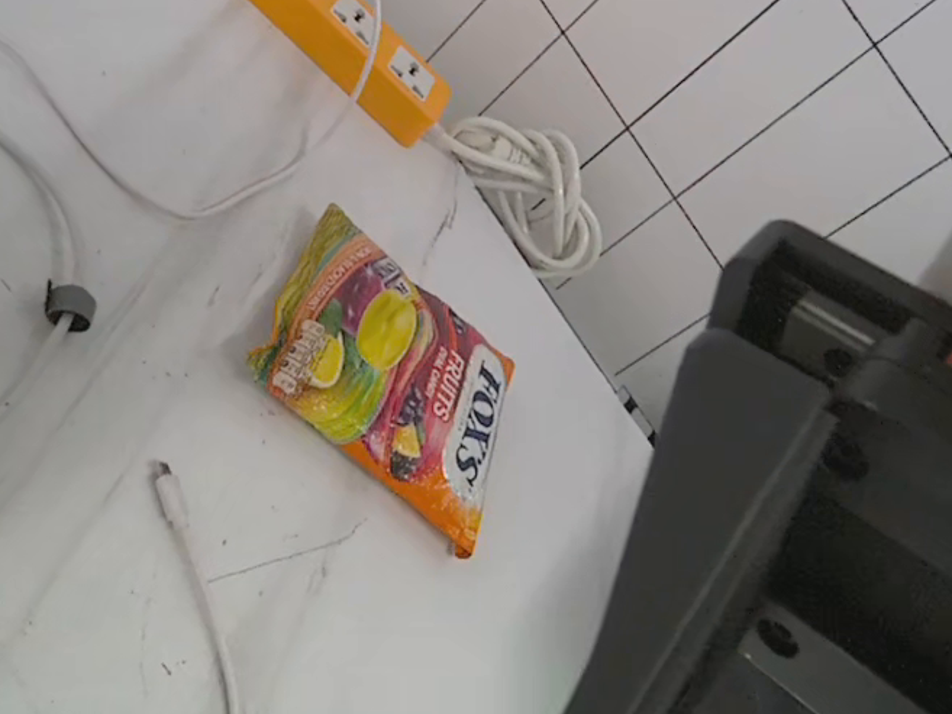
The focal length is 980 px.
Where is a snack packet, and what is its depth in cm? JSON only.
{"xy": [376, 362], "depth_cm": 50.2}
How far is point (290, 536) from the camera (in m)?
0.454
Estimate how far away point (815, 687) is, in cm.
13.7
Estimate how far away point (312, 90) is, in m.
0.629
